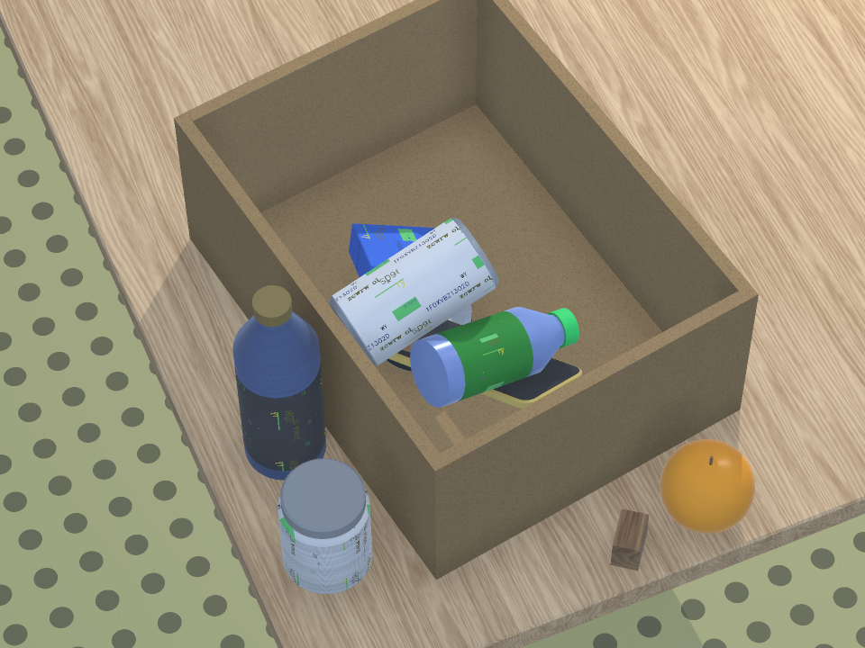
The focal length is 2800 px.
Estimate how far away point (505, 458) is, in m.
2.154
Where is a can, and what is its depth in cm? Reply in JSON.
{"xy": [414, 291], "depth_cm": 218.0}
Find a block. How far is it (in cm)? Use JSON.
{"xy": [629, 539], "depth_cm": 222.7}
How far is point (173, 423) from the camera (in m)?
3.222
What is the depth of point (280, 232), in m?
2.433
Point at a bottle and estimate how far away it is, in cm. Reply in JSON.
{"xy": [279, 386], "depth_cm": 217.9}
